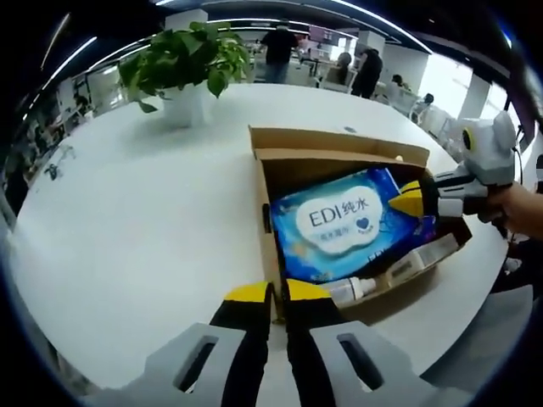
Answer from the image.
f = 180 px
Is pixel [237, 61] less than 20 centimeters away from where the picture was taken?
no
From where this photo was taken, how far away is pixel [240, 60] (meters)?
0.359 meters
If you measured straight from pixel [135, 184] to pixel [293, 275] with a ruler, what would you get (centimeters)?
32.8 centimeters
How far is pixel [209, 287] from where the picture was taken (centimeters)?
17.6 centimeters
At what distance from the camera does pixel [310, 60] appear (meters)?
2.448 meters
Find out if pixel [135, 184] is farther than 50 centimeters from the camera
no
